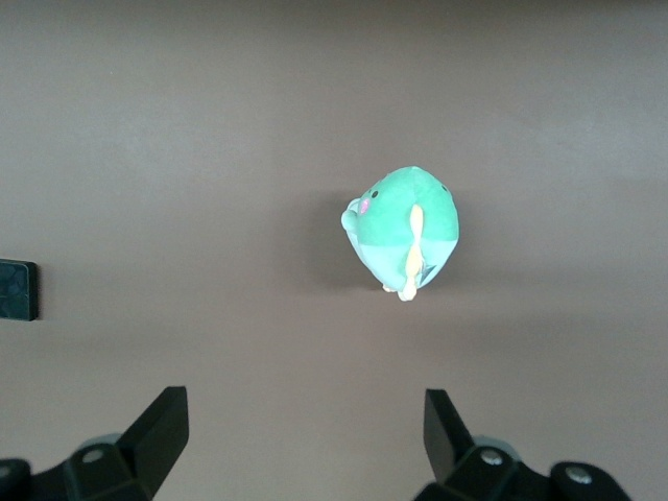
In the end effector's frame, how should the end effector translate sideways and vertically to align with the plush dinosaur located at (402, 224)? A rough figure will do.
right 0.07 m; up 0.06 m

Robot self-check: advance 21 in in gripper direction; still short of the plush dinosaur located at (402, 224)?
no

